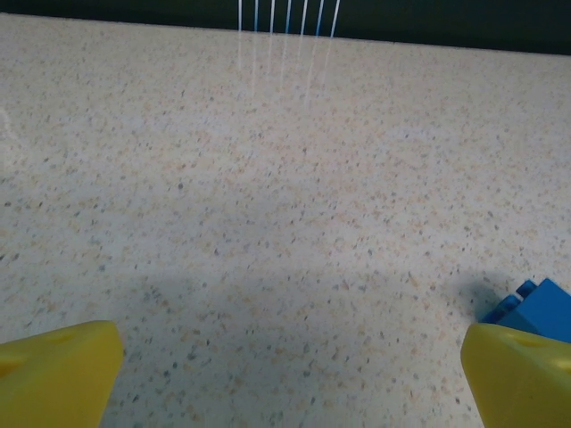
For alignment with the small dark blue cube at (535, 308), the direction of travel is right.
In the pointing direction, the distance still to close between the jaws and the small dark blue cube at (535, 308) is 5.6 centimetres.
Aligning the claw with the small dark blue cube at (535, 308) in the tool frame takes 11.3 centimetres to the right and 3.8 centimetres down.
